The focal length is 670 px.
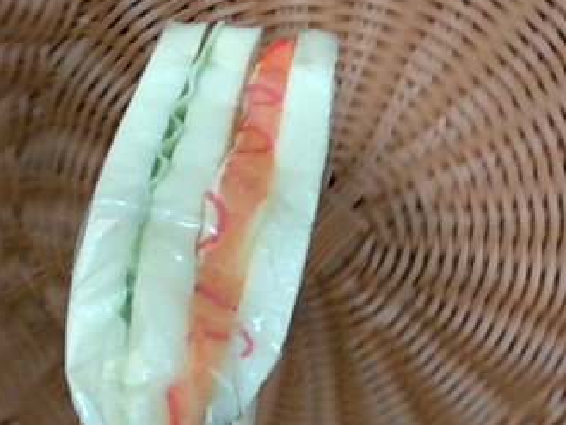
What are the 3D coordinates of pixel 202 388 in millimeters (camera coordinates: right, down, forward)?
(-15, 33, 124)

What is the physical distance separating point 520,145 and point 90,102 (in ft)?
0.480

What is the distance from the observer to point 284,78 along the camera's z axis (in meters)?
0.154

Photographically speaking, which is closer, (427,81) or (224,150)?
(224,150)

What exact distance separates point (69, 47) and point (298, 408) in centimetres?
15.8

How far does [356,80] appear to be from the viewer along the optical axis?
0.224 metres

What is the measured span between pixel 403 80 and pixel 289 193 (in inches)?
3.92

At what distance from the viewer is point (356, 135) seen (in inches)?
9.00

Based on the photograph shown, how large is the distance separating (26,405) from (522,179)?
193 millimetres

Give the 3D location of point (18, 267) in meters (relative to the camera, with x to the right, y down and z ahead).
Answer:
(-0.101, 0.021, 0.246)

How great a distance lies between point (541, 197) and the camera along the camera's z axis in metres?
0.230

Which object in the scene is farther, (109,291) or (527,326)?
(527,326)

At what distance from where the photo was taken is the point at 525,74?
219 millimetres

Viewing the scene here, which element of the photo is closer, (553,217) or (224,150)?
(224,150)

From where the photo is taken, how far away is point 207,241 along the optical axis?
133 mm

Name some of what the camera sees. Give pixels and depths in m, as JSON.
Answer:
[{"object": "wrapped sandwich", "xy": [203, 281], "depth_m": 0.130}]

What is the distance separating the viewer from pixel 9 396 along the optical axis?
0.239 m

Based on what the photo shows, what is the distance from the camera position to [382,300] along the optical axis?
0.244 m
